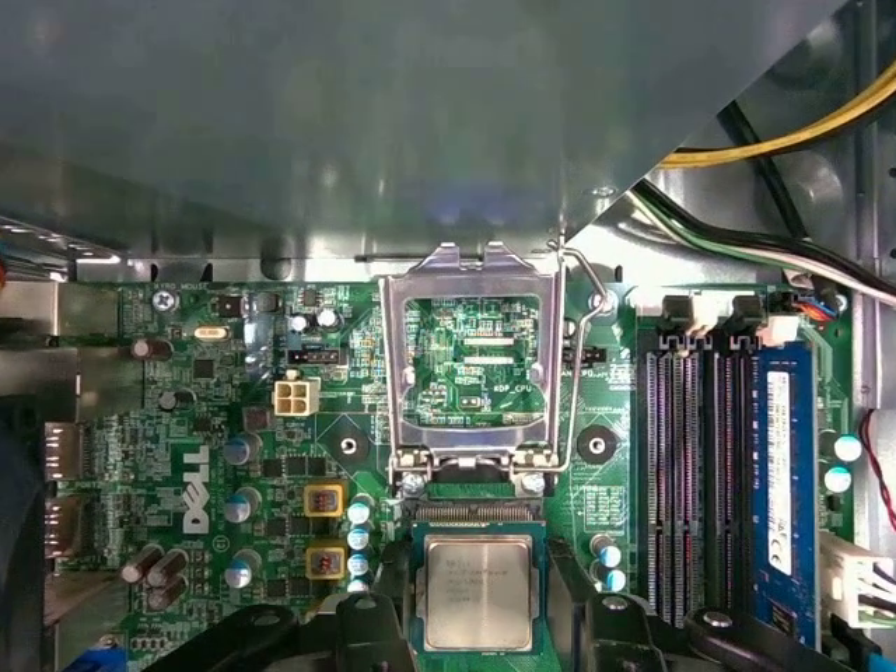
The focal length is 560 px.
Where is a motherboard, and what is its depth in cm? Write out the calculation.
Position in the image: (254, 486)
Edges: (55, 481), (832, 469)
Apparent size = √((832 − 55)² + (481 − 469)²) = 777 px
Actual size ≈ 23.4 cm
Depth = focal length × actual size ÷ apparent size = 560 × 23.4 ÷ 777 = 16.9 cm
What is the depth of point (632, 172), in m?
0.092
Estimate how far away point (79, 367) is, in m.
0.138
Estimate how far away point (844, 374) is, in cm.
17.0
